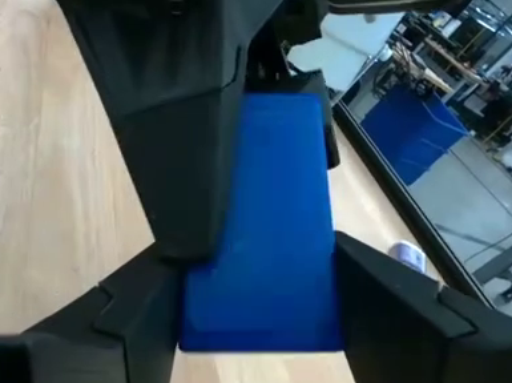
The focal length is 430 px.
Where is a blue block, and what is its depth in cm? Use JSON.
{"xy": [259, 306], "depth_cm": 9.0}
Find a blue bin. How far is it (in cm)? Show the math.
Pixel: (414, 128)
Edge pixels: (383, 99), (438, 158)
Size in pixels = √((438 − 383)² + (158 − 99)²) = 81 px
True size ≈ 58.2 cm
Distance = focal length × true size ÷ size in pixels = 430 × 58.2 ÷ 81 = 309.0 cm
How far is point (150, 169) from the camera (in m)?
0.095
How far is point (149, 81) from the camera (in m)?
0.100
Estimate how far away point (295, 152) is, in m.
0.106
